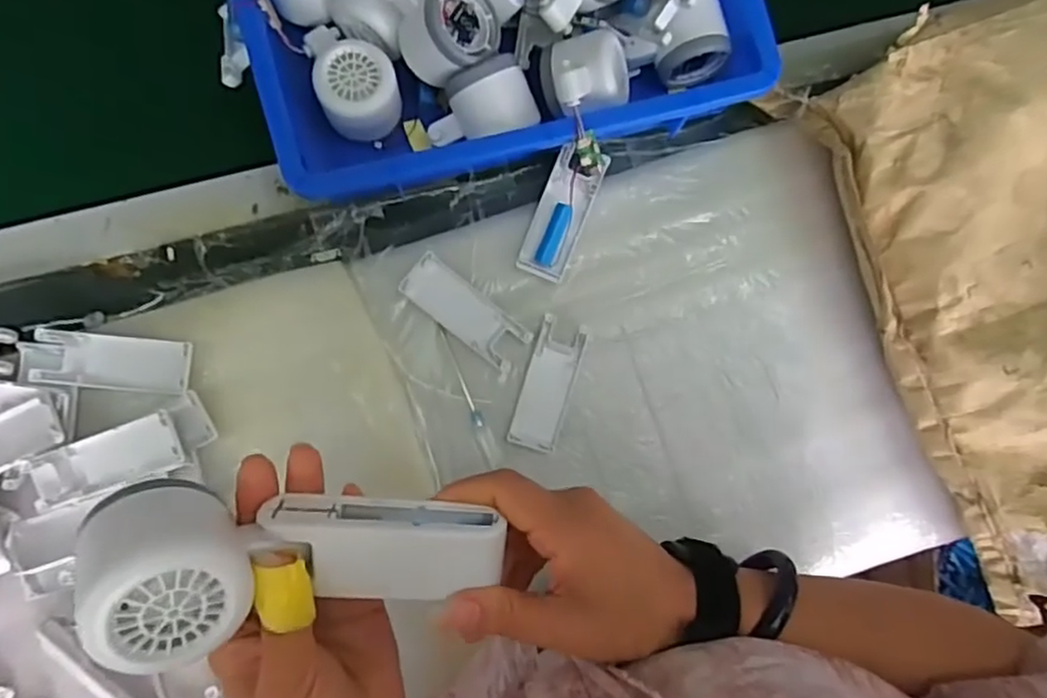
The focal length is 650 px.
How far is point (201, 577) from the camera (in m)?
0.25
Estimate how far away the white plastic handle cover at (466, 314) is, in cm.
51.4
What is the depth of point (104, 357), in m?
0.47
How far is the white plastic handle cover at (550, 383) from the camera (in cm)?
51.7
